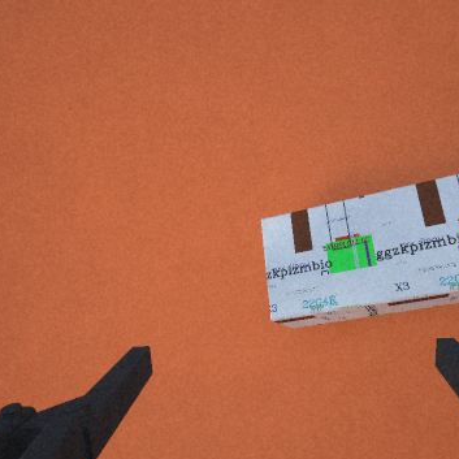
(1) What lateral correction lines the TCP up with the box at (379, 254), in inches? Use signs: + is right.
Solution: +1.3
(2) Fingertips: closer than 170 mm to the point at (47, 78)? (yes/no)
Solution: No.
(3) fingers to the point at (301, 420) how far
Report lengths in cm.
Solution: 5.7
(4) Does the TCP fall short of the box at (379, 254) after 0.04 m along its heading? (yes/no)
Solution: No.
